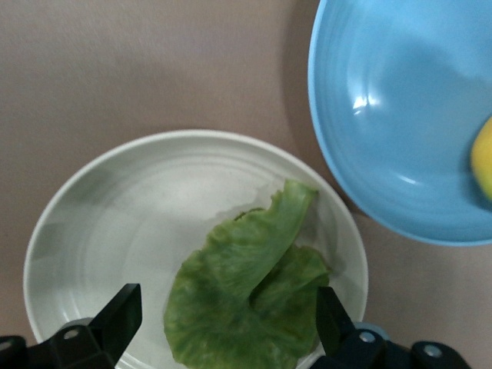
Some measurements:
Query: What left-right shift would put the TCP in line with the crinkled green lettuce at column 246, row 307?
Result: Right by 0.9 cm.
Query: Going 4 cm along the direction the fingers point: short of the blue plate at column 399, row 114 still?
[A] Yes
[B] No
Result: B
Query: In the direction the gripper is pointing, how far off is the beige plate at column 114, row 207?
Result: 1.4 cm.
Query: Which way is the beige plate at column 114, row 207 from the fingertips, left or right, and how far?
[A] right by 6.8 cm
[B] left by 6.8 cm
Result: B
Query: Please state the horizontal and vertical adjustment that aligns the gripper's axis with the blue plate at column 399, row 114.
[A] right by 9.8 cm and down by 10.4 cm
[B] right by 9.8 cm and up by 10.4 cm
[C] left by 9.8 cm and up by 10.4 cm
[D] left by 9.8 cm and down by 10.4 cm
Result: B
Query: Given the gripper's current pointing direction, how far ahead of the fingertips is the crinkled green lettuce at column 246, row 307?
Result: 1.7 cm.
